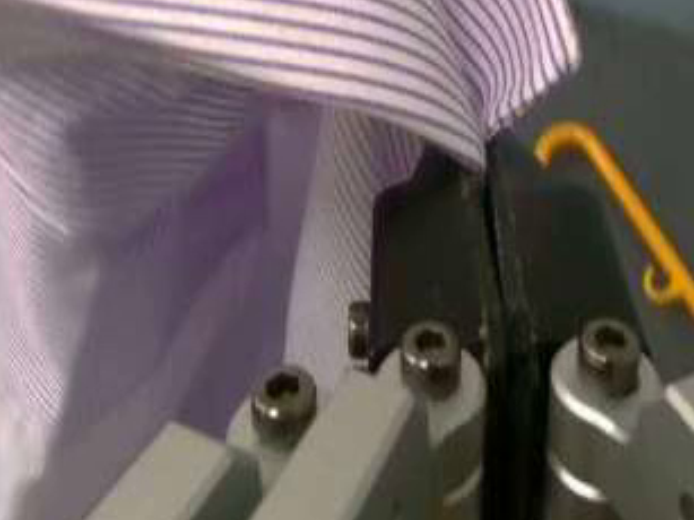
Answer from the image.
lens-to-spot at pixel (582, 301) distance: 0.10 m
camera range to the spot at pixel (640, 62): 0.58 m
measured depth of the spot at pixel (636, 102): 0.56 m
